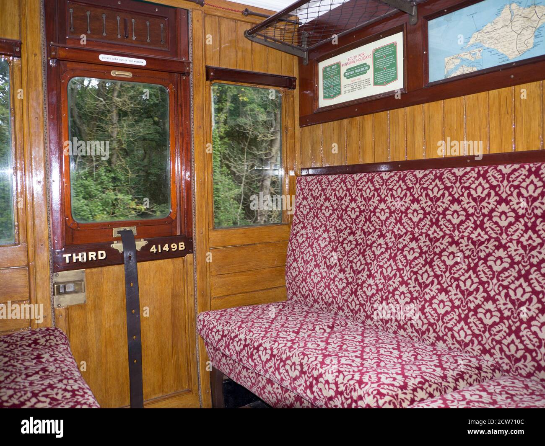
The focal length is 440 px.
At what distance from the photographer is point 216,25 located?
10.8 feet

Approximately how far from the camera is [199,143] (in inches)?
129

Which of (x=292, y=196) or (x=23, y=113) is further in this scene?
(x=292, y=196)

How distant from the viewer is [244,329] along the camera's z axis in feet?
8.61

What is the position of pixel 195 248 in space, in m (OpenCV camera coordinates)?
(-0.57, 0.19, 3.27)

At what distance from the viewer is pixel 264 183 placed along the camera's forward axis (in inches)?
142

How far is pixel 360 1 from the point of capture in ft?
9.71

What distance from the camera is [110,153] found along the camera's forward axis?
2955mm

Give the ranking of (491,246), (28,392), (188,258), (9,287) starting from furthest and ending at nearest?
(188,258), (9,287), (491,246), (28,392)

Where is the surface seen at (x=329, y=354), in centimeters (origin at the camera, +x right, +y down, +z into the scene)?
(28, 64, 214)

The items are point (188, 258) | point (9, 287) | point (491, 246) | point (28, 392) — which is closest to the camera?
point (28, 392)

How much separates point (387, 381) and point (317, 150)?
2.14 meters

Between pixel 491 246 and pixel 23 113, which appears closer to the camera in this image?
pixel 491 246

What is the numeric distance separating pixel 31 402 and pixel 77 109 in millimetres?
1834

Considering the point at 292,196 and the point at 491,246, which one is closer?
the point at 491,246

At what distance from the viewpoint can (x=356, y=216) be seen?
288 cm

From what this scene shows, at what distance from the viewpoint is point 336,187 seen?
121 inches

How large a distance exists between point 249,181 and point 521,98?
1.98 meters

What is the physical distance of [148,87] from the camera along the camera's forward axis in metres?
3.07

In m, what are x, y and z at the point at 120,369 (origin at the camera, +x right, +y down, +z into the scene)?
(-1.03, 0.99, 2.97)

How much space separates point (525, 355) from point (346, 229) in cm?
130

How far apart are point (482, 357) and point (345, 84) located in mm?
2079
